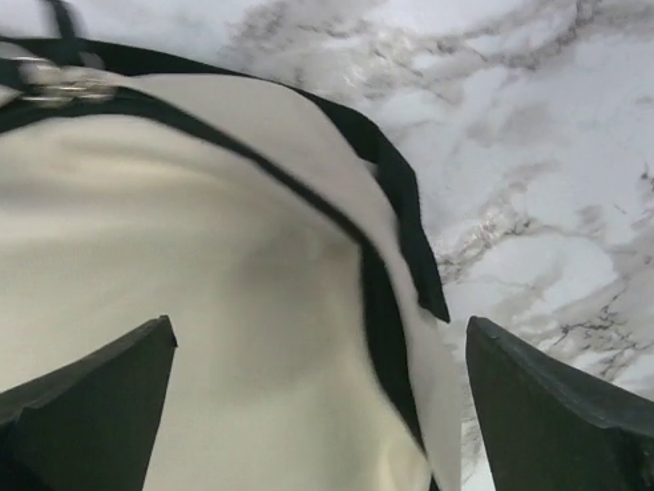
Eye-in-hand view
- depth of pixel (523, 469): 0.104m
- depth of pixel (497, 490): 0.121m
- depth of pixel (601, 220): 0.275m
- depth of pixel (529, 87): 0.261m
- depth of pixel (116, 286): 0.207m
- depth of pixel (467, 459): 0.306m
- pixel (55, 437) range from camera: 0.087m
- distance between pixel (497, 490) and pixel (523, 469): 0.021m
